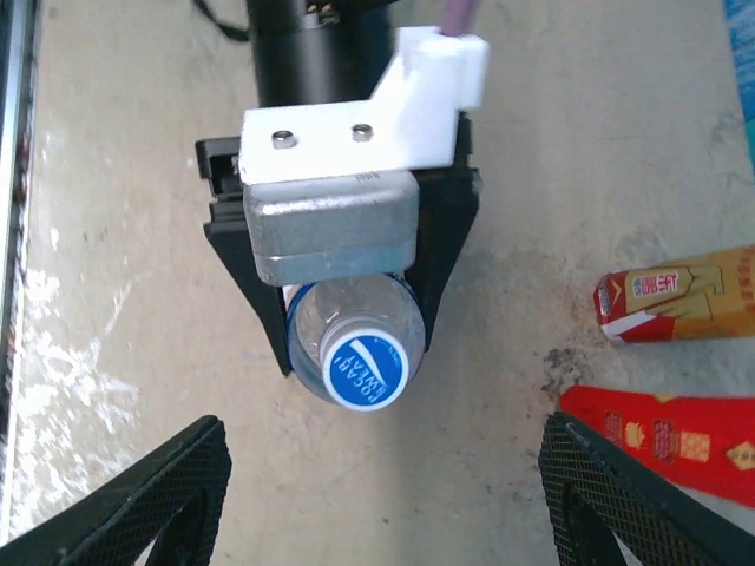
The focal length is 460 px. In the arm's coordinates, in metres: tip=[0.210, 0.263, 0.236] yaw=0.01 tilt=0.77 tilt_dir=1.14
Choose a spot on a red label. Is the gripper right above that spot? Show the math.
Red label: pixel (667, 438)
Spot straight below the gripper: (256, 395)
Offset right in the picture ≈ 0.248 m
Offset up in the picture ≈ -0.029 m
Picture right, in the arm's axes = (cos(yaw), sin(yaw)) = (cos(0.01), sin(0.01)) = (1.000, 0.010)
Picture up, in the arm's axes = (-sin(yaw), cos(yaw)) = (-0.010, 1.000)
Move = offset right × picture right + offset up × picture up = 0.248 × (1.000, 0.010) + (-0.029) × (-0.010, 1.000) = (0.248, -0.027) m
New position = tip + move = (0.210, 0.263) + (0.248, -0.027) = (0.458, 0.236) m
Length of the move = √(0.248² + (-0.027)²) = 0.249 m
Lined up (within 0.02 m)? 0.249 ≥ 0.02, so no
